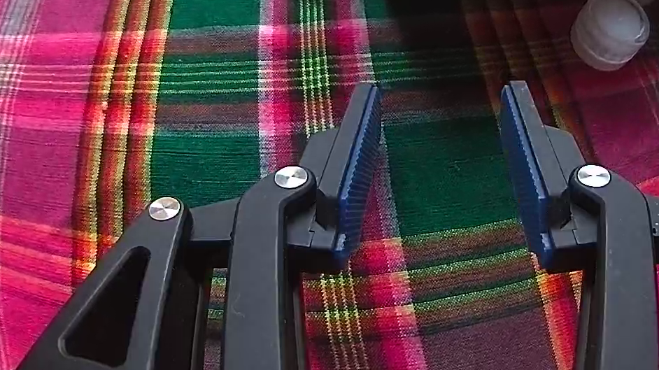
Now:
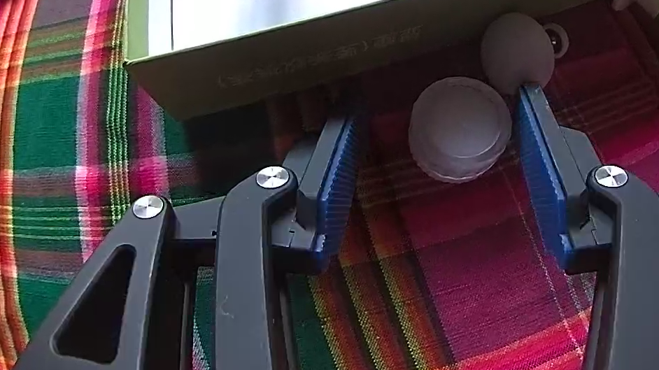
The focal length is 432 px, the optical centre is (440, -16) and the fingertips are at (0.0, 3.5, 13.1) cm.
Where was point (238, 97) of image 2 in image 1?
out of view
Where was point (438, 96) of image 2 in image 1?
out of view
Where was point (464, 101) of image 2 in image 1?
[618, 4]
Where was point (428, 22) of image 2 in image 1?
out of view
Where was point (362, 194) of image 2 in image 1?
[535, 57]
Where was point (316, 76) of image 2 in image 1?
out of view
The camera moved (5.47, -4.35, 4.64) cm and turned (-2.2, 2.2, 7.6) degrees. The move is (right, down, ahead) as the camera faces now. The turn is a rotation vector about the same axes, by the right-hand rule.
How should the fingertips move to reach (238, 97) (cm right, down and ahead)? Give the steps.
Match in image 1: out of view, so can't triangulate
Estimated depth ≈ 11.5 cm
Right of the camera ≈ -6.0 cm
Down from the camera ≈ 3.3 cm
From the fingertips = (right, down, depth) - fingertips = (-6.0, 3.3, 11.5) - (0.0, 3.5, 13.1) = (-6.0, -0.2, -1.6) cm
Between the fingers? no
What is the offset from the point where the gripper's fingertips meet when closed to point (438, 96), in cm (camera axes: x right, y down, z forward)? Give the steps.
Match in image 1: out of view, so can't triangulate
Estimated depth ≈ 11.7 cm
Right of the camera = (x - centre x) · depth / focal length = (438 - 440) · 11.7 / 432 = -0.1 cm
Down from the camera = (y - centre y) · depth / focal length = (96 - (-16)) · 11.7 / 432 = 3.0 cm
From the fingertips = (right, down, depth) - fingertips = (-0.1, 3.0, 11.7) - (0.0, 3.5, 13.1) = (-0.1, -0.5, -1.4) cm
Between the fingers? yes
